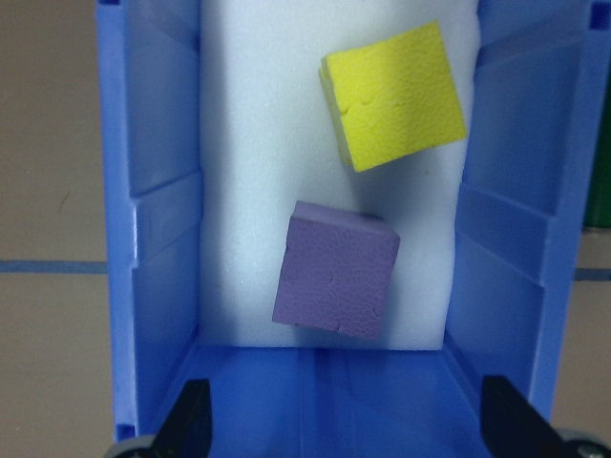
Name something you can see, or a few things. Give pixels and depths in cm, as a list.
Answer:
- yellow foam cube (396, 94): 21.8 cm
- purple foam cube (334, 283): 23.8 cm

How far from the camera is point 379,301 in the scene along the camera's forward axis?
0.783 feet

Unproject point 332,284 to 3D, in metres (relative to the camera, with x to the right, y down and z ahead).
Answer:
(0.012, 0.030, 0.238)

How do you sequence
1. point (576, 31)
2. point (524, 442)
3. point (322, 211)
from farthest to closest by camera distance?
point (322, 211) → point (576, 31) → point (524, 442)

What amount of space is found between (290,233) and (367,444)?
0.384ft

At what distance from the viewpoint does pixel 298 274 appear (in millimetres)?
237

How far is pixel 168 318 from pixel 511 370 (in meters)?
0.18

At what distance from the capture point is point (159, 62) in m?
0.21

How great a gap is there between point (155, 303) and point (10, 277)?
19.0 cm

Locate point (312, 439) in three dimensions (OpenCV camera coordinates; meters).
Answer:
(0.002, 0.110, 0.231)

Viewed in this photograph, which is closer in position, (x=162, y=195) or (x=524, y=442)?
(x=524, y=442)

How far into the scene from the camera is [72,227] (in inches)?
12.88

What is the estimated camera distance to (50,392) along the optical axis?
35.7 centimetres

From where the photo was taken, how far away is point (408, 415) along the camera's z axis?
254 millimetres

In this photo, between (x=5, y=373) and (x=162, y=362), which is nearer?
(x=162, y=362)

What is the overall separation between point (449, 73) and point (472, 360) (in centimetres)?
16.7

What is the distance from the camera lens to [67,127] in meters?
0.31

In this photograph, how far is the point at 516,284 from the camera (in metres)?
0.22
